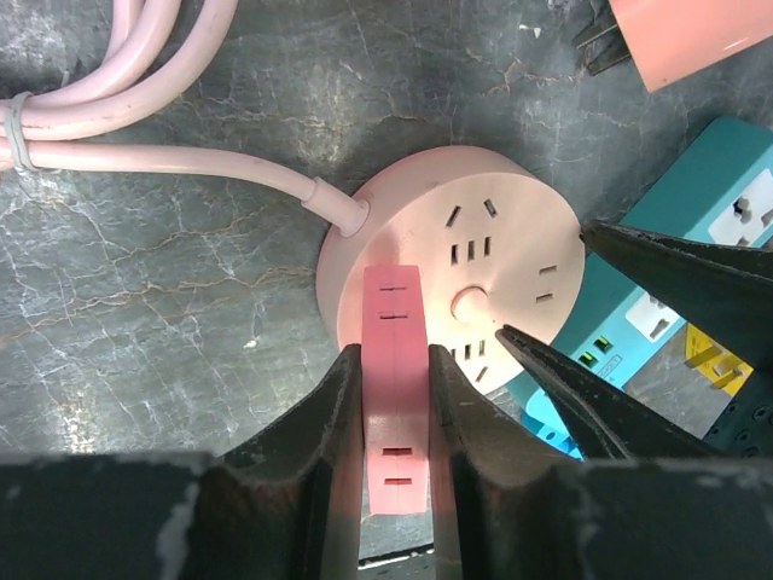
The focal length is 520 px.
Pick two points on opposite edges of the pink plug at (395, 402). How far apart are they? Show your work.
Actual span ≈ 7.0 cm
Endpoints: (392, 265), (399, 514)
Apparent span = √((399 - 392)² + (514 - 265)²) = 249 px
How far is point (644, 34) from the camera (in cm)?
16.4
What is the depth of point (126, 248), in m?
0.165
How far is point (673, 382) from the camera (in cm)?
33.2
